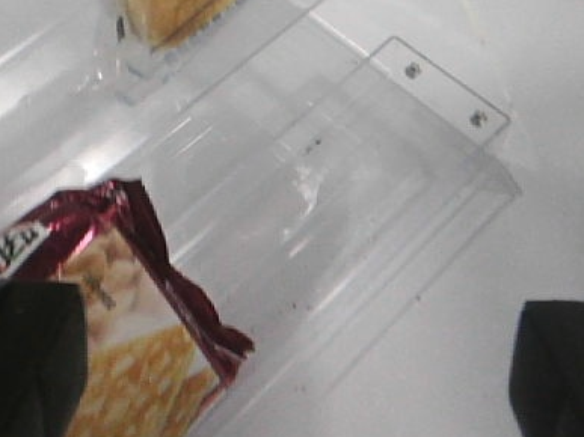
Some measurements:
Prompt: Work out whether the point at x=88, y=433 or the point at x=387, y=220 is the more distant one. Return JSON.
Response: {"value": "point at x=387, y=220"}

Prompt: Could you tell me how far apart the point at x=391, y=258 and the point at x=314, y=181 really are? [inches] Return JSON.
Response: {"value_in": 2.3}

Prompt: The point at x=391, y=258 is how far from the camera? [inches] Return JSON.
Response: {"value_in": 14.4}

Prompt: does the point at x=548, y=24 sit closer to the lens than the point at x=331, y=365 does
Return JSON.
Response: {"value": false}

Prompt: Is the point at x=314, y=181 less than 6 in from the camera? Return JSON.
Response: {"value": false}

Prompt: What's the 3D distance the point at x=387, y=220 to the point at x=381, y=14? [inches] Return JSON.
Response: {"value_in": 5.5}

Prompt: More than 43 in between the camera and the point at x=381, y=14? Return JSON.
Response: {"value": false}

